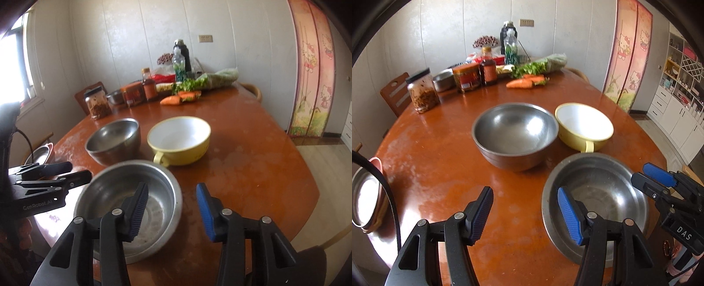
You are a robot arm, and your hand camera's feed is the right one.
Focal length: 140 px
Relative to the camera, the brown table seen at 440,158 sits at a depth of 21 cm.
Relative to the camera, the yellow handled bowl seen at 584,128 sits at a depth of 26 cm.
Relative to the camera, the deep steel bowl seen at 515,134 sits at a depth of 21 cm.
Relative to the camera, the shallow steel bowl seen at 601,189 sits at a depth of 17 cm.
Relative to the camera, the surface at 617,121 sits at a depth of 31 cm.
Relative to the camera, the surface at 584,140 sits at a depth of 19 cm.
